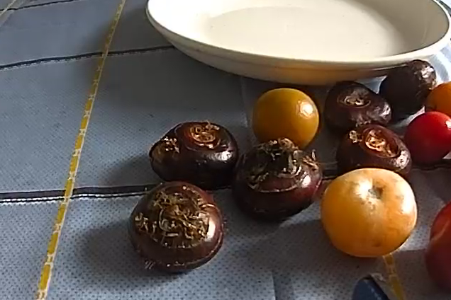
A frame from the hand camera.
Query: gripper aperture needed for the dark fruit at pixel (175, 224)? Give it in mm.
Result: approximately 41 millimetres
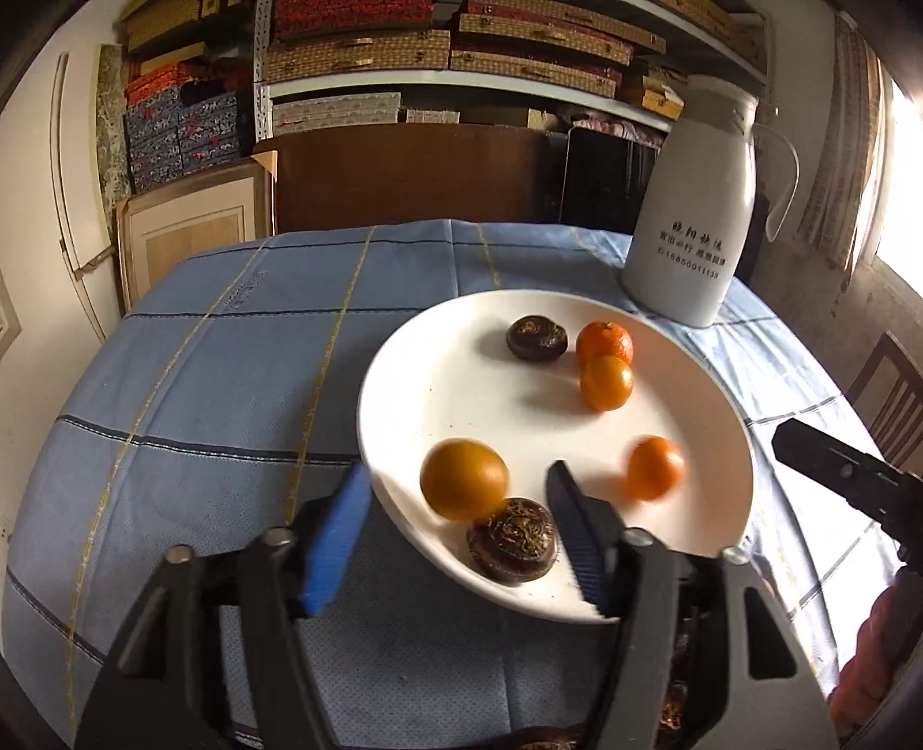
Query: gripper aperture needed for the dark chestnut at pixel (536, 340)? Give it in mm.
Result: approximately 46 millimetres
